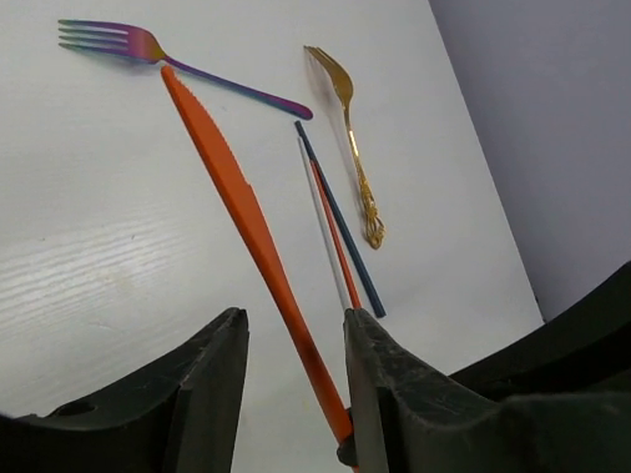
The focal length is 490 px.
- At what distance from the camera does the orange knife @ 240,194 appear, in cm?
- 12.9cm
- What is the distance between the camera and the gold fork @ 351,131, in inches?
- 18.3in
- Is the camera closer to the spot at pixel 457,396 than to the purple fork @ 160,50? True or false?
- true
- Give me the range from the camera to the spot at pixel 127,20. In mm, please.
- 334mm
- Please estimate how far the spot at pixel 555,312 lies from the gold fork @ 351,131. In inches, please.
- 18.4in
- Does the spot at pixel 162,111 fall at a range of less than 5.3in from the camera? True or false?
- false
